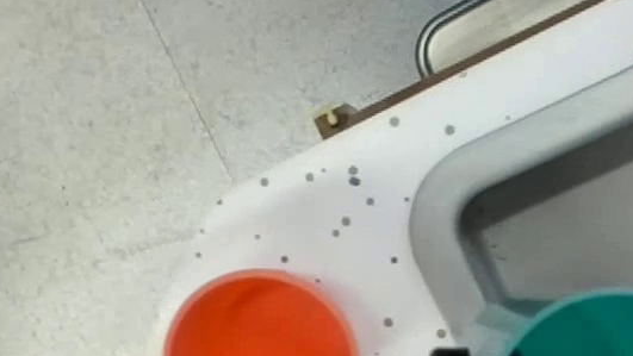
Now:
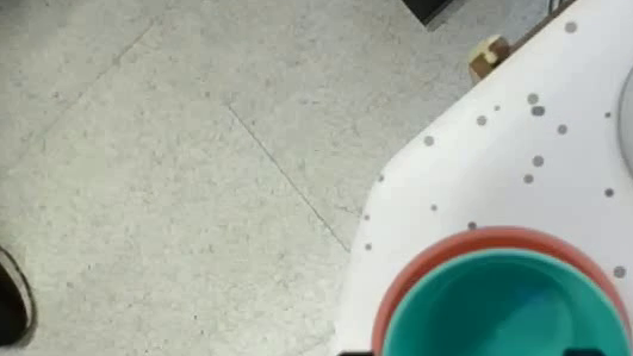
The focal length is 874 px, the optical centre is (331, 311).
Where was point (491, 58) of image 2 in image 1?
[332, 121]
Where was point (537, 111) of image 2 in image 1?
[353, 181]
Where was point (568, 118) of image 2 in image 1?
[376, 193]
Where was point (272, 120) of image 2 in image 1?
[175, 13]
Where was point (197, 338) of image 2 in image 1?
[61, 208]
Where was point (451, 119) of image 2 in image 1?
[286, 168]
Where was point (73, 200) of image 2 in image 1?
out of view
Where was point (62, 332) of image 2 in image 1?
out of view
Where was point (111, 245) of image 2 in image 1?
out of view
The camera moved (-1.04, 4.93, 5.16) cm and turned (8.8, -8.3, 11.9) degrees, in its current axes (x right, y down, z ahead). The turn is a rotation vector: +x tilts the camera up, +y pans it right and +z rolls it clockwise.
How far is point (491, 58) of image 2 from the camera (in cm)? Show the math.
Match in image 1: (332, 121)
Lens distortion: small
Corrected for the turn = (332, 121) rotated by (-8.8, 8.3, -11.9) degrees = (432, 247)
Shift in y = 247 − 58 = 189 px
Pixels from centre = 247 − 311 = -64 px
Depth = (focal length × move down − pixels from centre × move ahead) ÷ shift = (874 × 4.93 − (-64) × 5.16) ÷ 189 = (4308.82 − (-330.24)) ÷ 189 = 4639.06 ÷ 189 = 24.5 cm
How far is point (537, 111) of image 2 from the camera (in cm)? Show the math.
Match in image 1: (353, 181)
Lens distortion: small
Corrected for the turn = (353, 181) rotated by (-8.8, 8.3, -11.9) degrees = (466, 300)
Shift in y = 300 − 111 = 189 px
Pixels from centre = 300 − 311 = -11 px
Depth = (focal length × move down − pixels from centre × move ahead) ÷ shift = (874 × 4.93 − (-11) × 5.16) ÷ 189 = (4308.82 − (-56.76)) ÷ 189 = 4365.58 ÷ 189 = 23.1 cm
